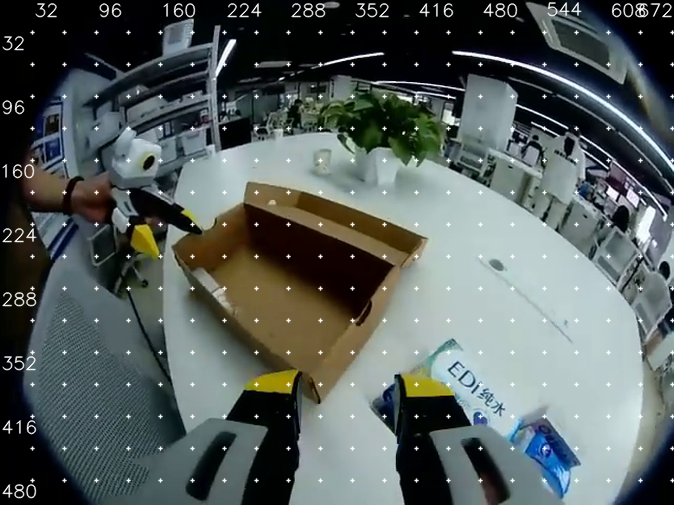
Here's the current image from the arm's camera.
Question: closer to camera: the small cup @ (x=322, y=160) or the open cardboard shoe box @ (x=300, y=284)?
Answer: the open cardboard shoe box

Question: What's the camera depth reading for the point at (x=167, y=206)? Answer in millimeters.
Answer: 241 millimeters

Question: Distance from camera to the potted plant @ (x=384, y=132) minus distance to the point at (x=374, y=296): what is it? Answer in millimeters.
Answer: 311 millimeters

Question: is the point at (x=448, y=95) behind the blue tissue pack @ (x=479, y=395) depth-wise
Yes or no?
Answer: yes

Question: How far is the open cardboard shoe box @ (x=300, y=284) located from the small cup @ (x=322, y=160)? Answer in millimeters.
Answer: 531 millimeters

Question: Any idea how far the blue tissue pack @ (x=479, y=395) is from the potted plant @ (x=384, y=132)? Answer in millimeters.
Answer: 613 millimeters

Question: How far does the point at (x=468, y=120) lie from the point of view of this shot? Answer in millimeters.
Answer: 3619 millimeters

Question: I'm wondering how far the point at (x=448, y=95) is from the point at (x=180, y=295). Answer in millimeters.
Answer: 6164 millimeters

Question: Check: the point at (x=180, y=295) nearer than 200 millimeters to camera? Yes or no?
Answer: no

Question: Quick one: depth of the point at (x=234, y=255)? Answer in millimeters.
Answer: 369 millimeters

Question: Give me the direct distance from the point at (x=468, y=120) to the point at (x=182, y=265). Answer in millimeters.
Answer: 5592 millimeters

